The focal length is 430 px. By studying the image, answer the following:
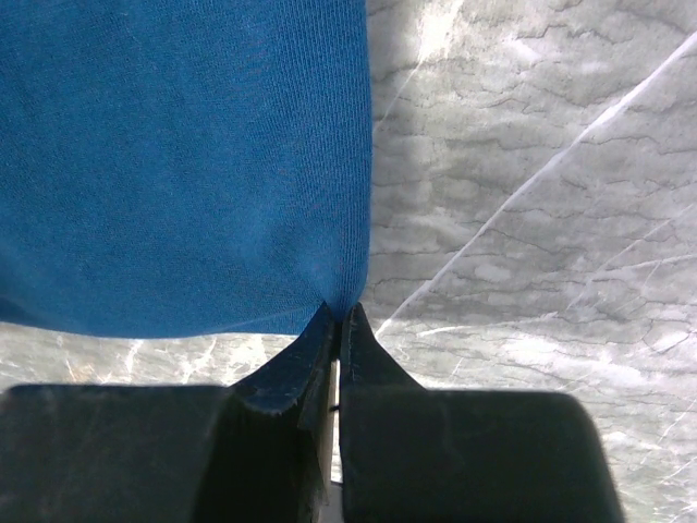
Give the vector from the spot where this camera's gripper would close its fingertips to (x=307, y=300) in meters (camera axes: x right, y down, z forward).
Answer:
(-0.012, -0.004, 0.000)

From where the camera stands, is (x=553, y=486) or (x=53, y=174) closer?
(x=553, y=486)

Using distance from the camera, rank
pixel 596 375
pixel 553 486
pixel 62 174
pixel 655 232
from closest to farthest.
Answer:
pixel 553 486, pixel 655 232, pixel 62 174, pixel 596 375

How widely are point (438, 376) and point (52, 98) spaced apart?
0.155m

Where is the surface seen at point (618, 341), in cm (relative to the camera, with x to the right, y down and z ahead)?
(8.4, 2.7, 13.7)

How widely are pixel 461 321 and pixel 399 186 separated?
57 mm

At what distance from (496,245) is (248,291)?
85mm

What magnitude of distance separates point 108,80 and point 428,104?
8.1 centimetres

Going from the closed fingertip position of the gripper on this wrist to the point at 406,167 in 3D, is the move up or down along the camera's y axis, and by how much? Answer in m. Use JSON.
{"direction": "up", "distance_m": 0.042}

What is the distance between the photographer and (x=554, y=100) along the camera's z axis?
0.300ft

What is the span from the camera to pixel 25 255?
0.156 metres

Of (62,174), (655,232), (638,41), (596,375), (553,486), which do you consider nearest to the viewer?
(553,486)

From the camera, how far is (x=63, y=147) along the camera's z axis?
0.405ft

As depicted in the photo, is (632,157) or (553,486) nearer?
(553,486)

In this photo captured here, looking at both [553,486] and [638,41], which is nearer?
[553,486]

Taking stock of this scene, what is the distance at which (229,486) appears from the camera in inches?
1.45

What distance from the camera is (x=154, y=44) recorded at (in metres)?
0.099

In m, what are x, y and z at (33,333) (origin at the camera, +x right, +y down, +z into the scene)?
(-0.165, 0.038, 0.216)

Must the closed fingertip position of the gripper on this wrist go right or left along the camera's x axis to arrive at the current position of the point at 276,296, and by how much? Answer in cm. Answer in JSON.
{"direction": "left", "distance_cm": 2.3}

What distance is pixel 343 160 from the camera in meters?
0.110

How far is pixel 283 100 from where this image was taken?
4.03 inches

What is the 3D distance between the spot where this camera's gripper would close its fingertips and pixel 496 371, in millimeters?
63

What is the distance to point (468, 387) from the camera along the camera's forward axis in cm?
17.1

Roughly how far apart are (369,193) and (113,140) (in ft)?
0.241

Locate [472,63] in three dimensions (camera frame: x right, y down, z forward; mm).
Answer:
(24, -41, 90)

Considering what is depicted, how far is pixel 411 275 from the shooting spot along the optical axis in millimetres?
135

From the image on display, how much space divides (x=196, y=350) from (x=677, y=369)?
18.7cm
